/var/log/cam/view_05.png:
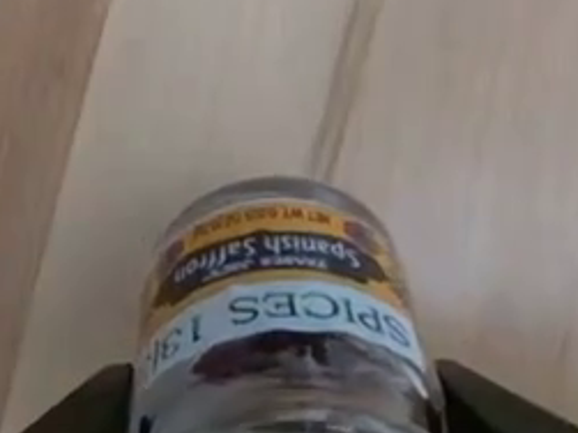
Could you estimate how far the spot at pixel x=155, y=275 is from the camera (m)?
0.101 m or so.
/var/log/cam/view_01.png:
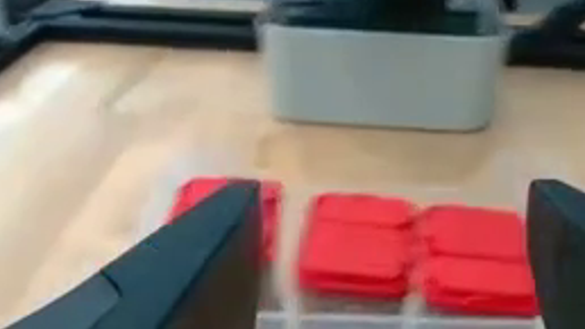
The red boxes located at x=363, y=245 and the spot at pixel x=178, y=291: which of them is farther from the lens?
The red boxes located at x=363, y=245 is the farther one.
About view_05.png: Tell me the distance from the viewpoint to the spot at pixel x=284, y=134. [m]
0.131 m.
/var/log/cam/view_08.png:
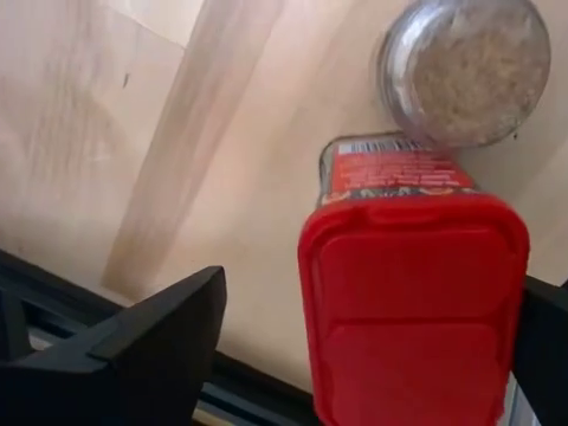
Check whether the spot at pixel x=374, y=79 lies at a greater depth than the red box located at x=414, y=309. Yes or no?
Yes.
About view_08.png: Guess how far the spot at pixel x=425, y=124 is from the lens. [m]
0.088 m.
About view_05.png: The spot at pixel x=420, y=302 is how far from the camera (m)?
Roughly 0.132 m.
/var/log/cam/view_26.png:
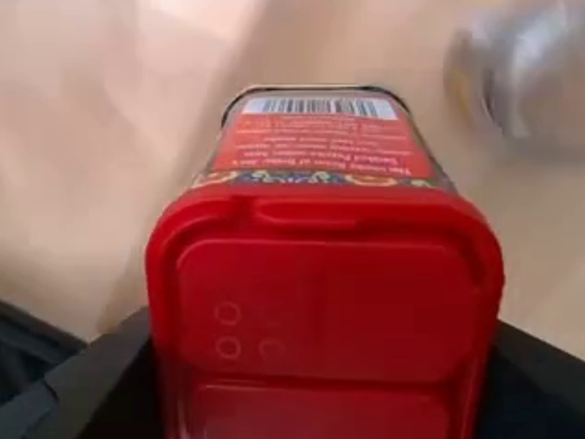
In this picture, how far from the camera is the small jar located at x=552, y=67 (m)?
0.143 m.
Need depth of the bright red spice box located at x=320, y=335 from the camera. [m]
Looks like 0.081 m.
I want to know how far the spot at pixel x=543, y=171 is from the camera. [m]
That's 0.210 m.
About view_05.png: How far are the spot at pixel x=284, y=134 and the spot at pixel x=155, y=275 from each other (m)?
They're about 0.041 m apart.
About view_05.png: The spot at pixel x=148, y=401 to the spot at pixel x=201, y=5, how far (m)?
It's about 0.076 m.
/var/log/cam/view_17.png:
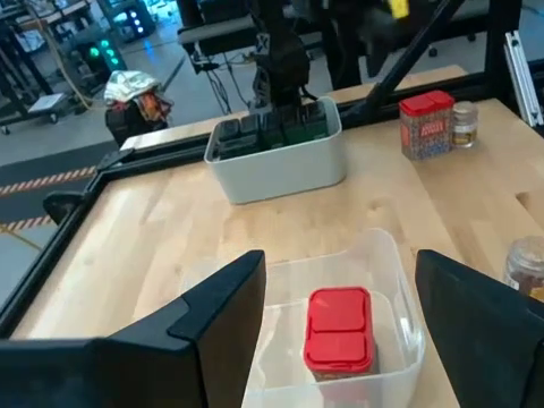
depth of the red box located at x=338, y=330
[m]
About 0.256 m from the camera.
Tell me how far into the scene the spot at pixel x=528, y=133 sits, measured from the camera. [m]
Somewhere near 0.503 m.
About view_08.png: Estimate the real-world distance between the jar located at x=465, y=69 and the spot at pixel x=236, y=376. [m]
roughly 0.176 m
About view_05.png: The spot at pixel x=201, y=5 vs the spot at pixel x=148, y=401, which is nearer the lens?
Looks like the spot at pixel x=148, y=401.
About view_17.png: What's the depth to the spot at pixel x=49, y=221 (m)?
Approximately 2.457 m.
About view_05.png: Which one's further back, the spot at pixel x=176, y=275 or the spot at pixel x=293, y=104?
The spot at pixel x=293, y=104 is further.
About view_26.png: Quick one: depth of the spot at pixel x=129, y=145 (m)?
Looks like 0.205 m.
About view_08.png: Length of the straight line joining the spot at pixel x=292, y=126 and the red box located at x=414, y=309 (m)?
It's about 0.095 m.
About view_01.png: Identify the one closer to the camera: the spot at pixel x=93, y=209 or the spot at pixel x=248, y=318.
The spot at pixel x=248, y=318 is nearer.
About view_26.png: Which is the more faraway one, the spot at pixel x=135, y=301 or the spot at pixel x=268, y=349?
My answer is the spot at pixel x=135, y=301.
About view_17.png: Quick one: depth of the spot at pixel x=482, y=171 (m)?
It's about 0.469 m away.
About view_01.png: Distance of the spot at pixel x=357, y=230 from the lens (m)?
Depth: 0.310 m.
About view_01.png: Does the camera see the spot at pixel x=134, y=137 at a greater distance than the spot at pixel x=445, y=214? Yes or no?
Yes.
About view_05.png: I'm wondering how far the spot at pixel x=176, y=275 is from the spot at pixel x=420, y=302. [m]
Looks like 0.053 m.
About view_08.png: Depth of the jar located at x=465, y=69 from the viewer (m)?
Roughly 0.081 m.
